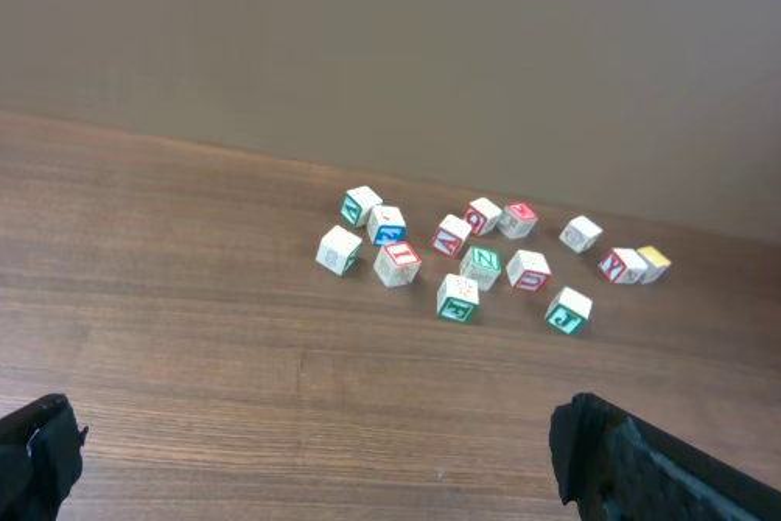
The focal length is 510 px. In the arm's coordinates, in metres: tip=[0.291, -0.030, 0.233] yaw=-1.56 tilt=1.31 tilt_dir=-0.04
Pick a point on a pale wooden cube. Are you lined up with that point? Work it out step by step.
Pale wooden cube: pixel (341, 243)
Spot straight below the gripper: below the image
Gap right in the image: about 0.063 m
Gap up in the image: about 0.307 m
Image right, in the arm's axes = (cos(yaw), sin(yaw)) = (cos(-1.56), sin(-1.56)) = (0.011, -1.000)
Image up, in the arm's axes = (-sin(yaw), cos(yaw)) = (1.000, 0.011)
Move = gap right * image right + gap up * image up = 0.063 * (0.011, -1.000) + 0.307 * (1.000, 0.011) = (0.308, -0.060) m
Goal = tip + move = (0.291, -0.030) + (0.308, -0.060) = (0.599, -0.090) m
Length of the move = sqrt(0.308^2 + (-0.060)^2) = 0.314 m
Lined up (within 0.02 m)? 0.314 >= 0.02, so no
